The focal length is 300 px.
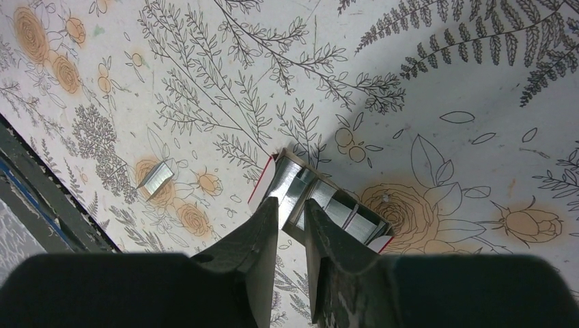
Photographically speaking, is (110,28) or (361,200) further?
(110,28)

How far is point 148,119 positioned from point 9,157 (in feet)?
0.759

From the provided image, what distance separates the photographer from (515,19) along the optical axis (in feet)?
0.336

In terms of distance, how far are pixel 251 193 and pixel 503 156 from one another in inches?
5.12

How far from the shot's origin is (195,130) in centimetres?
18.5

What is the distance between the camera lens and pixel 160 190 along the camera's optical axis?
0.222 metres

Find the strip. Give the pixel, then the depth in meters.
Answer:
[156, 176], 0.214 meters

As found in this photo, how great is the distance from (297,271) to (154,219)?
0.127 meters

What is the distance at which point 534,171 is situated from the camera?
0.380 ft

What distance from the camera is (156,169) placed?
0.698 ft

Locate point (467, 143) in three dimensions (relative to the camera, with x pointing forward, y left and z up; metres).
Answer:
(0.123, -0.073, 0.010)

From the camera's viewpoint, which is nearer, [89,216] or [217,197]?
[217,197]

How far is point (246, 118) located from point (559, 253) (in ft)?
0.517

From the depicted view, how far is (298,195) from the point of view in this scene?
0.157 meters

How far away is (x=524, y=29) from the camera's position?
0.336 ft

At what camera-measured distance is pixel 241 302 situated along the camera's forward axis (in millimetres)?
56

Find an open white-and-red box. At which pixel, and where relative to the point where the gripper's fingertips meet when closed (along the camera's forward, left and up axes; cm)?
(263, 180), offset (1.9, 1.6, 1.1)

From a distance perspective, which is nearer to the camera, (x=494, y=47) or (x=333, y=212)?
(x=494, y=47)

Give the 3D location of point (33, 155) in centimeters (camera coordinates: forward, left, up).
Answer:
(28.8, 25.5, 1.2)
